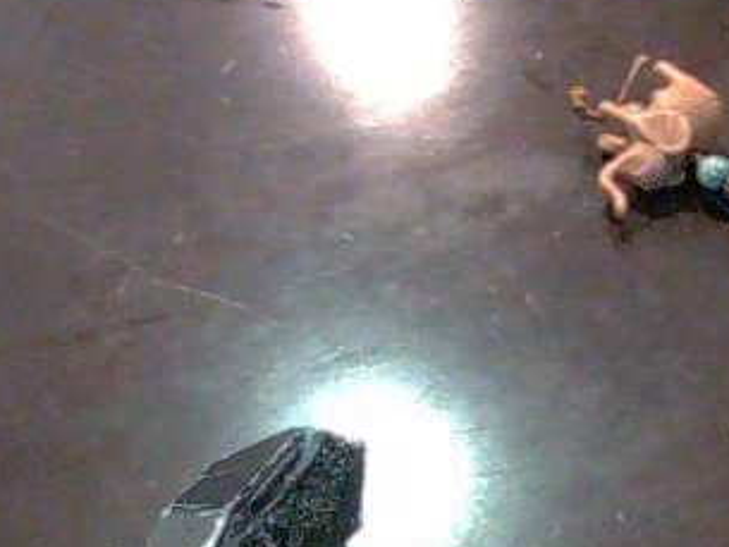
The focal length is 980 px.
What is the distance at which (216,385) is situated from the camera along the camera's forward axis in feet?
0.63

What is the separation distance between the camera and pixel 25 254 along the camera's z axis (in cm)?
22.9

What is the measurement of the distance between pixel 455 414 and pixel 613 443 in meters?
0.03

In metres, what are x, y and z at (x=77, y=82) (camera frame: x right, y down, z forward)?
(-0.074, -0.050, 0.272)

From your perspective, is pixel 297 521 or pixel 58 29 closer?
pixel 297 521

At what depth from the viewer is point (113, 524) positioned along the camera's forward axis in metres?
0.18

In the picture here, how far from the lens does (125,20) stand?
0.948ft

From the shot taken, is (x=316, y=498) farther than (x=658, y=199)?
No

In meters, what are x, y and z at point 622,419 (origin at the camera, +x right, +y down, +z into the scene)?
(0.046, 0.026, 0.170)

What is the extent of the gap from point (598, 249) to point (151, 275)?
9.5 cm

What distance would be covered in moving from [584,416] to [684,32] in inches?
4.56

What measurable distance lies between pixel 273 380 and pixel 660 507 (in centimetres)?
7.7

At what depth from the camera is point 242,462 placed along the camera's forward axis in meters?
0.10

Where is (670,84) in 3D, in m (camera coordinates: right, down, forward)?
(0.068, -0.042, 0.214)

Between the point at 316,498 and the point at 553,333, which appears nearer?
the point at 316,498

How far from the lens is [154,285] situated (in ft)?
0.70

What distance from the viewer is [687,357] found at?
0.18 meters

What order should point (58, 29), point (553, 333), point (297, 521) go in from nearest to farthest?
1. point (297, 521)
2. point (553, 333)
3. point (58, 29)

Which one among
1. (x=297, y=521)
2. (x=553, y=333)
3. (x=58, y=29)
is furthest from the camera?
(x=58, y=29)

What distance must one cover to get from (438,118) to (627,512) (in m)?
0.11

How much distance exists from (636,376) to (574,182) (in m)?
0.05

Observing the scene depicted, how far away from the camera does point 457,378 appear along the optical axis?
0.18 m

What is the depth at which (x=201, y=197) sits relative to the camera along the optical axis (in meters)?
0.23
